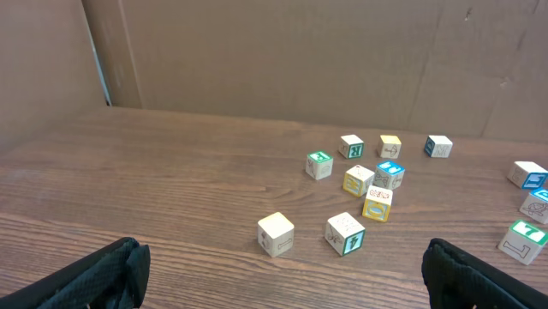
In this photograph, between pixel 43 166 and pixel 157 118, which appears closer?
pixel 43 166

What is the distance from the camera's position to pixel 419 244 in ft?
1.042

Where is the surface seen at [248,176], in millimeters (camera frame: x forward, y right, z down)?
(432, -40, 33)

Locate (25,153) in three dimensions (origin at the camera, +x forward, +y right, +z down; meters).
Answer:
(0.485, -0.439, -0.004)

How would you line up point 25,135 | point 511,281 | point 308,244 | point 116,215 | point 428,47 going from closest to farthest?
1. point 511,281
2. point 308,244
3. point 116,215
4. point 428,47
5. point 25,135

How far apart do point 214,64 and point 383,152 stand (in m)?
0.400

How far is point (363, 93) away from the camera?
1.885ft

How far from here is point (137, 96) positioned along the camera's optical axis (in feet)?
2.313

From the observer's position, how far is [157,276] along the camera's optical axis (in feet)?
0.903

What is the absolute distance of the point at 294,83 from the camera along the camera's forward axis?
0.596 metres

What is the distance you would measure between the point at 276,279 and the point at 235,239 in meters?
0.070

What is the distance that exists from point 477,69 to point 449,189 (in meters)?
0.259

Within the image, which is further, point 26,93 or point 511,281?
point 26,93

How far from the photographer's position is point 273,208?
1.208ft

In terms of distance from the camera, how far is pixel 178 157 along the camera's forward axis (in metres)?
0.478

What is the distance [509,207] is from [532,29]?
31.9cm

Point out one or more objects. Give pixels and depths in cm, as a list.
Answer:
- cream cube (276, 233): 28.8 cm

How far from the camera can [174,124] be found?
1.965 feet
